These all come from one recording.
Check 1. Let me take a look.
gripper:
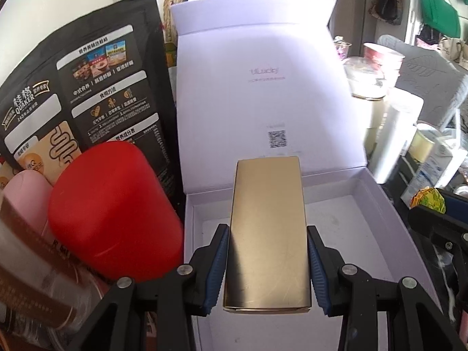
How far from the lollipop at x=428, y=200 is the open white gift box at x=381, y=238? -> 13.5 centimetres
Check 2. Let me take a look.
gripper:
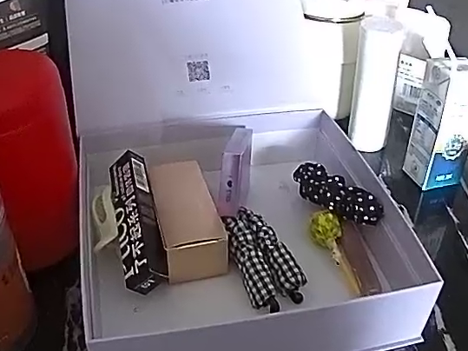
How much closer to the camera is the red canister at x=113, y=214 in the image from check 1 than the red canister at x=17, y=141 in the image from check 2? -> 23.2 centimetres
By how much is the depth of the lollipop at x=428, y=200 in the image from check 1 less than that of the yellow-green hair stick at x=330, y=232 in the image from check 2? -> 28.9 centimetres
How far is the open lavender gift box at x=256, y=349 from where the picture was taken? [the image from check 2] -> 31.1 centimetres
